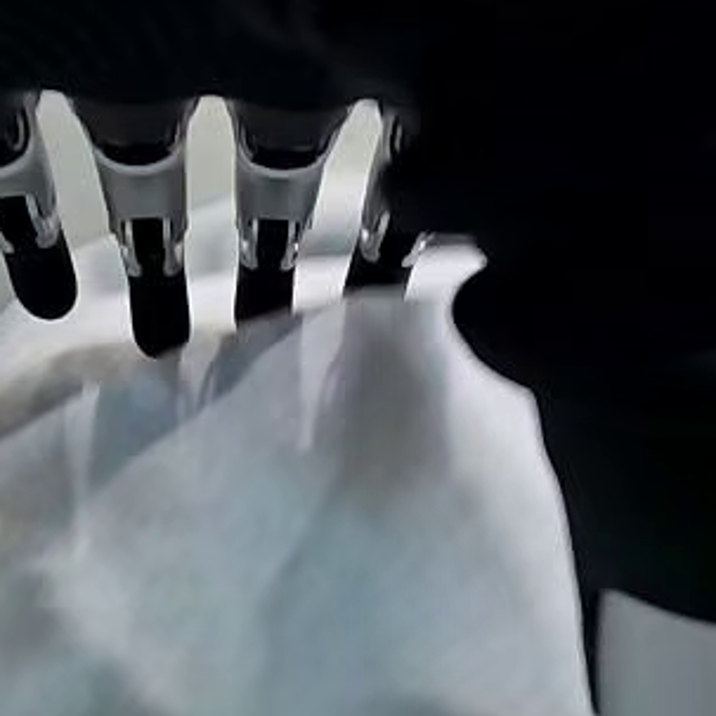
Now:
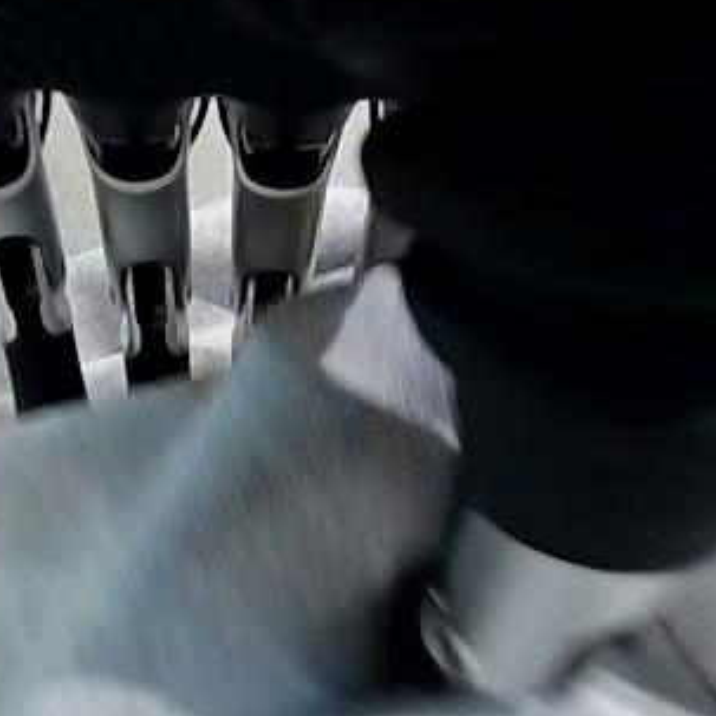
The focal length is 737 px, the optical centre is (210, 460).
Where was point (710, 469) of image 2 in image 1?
on the gripper
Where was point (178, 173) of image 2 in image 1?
on the gripper
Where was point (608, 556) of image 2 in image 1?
on the gripper
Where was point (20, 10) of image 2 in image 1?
on the gripper
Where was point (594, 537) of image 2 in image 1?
on the gripper
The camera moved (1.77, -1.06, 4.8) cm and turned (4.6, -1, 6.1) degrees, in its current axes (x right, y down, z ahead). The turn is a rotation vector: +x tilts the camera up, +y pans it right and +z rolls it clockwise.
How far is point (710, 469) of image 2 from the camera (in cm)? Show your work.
Match in image 1: it moves with the camera, so can't triangulate
Depth ~ 6.1 cm
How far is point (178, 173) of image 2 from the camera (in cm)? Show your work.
Match in image 1: it moves with the camera, so can't triangulate
Depth ~ 13.3 cm
